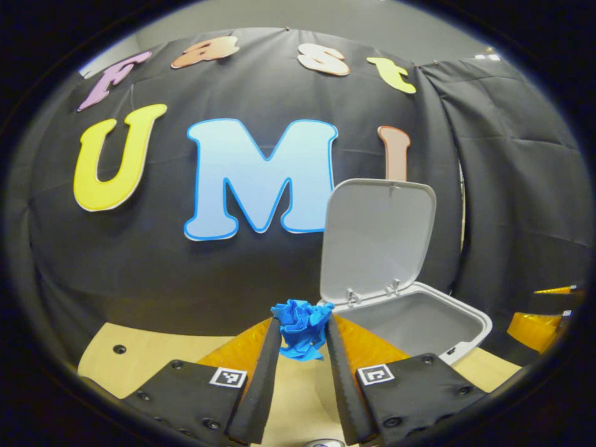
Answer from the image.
(1) Is the camera more than 300mm away from the blue crumpled paper seen at (300, 326)?
Solution: no
(2) Depth reading at the desk seen at (162, 348)? Answer in a sentence.
Solution: I'd estimate 356mm.
(3) Estimate how far from the lens pixel (234, 266) is. Tell me briefly.
Solution: About 459mm from the camera.
(4) Say the depth of pixel (418, 262). Tell me briefly.
Solution: 305mm or so.
(5) quick q: pixel (143, 251) under 600mm from the cam?
Solution: yes
(6) I wonder if pixel (211, 279) is further away from the camera than pixel (266, 338).
Solution: yes
